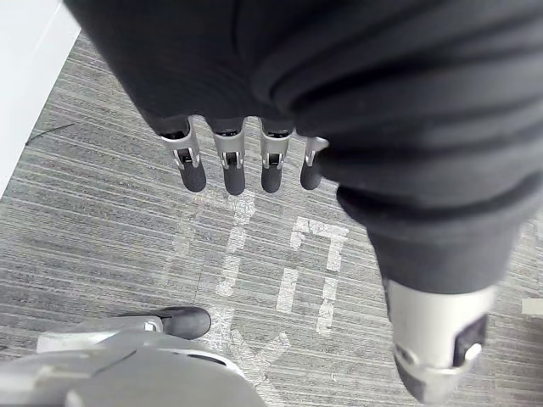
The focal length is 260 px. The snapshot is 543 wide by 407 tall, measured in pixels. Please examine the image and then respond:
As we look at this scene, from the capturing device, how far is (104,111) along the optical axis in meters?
0.613

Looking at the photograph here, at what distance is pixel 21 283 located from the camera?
505 millimetres

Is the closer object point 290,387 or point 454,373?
point 454,373

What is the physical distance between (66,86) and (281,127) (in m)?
0.723

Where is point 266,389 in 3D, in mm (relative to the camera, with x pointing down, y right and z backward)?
(414, -28, -590)

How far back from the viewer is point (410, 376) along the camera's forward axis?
0.077 m

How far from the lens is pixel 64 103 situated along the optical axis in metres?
0.592

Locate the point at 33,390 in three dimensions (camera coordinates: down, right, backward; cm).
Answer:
(10.3, -14.0, -14.2)

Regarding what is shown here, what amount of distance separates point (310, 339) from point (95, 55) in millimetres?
879

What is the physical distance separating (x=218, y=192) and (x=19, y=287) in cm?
43.9

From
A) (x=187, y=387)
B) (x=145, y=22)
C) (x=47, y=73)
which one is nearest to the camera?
(x=145, y=22)

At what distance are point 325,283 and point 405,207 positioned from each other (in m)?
0.656

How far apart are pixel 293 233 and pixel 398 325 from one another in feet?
1.997

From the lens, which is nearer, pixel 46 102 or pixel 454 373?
pixel 454 373

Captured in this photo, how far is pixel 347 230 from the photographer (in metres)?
0.726

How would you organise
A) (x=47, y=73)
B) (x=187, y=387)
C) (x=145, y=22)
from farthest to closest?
(x=47, y=73) → (x=187, y=387) → (x=145, y=22)

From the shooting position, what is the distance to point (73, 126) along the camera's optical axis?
23.18 inches

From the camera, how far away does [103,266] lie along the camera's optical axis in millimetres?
550

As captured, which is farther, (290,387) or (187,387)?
(290,387)

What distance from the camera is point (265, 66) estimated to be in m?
0.062

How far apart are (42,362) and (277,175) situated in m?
0.196

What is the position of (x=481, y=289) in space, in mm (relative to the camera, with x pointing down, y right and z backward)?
(19, 47, -60)

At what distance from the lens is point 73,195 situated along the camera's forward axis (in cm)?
56.2
